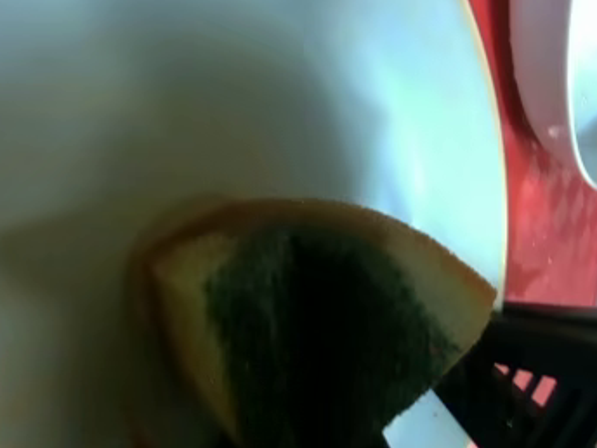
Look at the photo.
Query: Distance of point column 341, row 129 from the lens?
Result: It's about 11 cm away.
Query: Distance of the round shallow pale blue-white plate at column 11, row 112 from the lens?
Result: It's about 7 cm away.
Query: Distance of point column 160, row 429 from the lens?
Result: It's about 9 cm away.
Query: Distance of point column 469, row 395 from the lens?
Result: It's about 13 cm away.
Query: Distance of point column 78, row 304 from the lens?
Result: It's about 8 cm away.
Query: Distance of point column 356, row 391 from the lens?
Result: It's about 7 cm away.
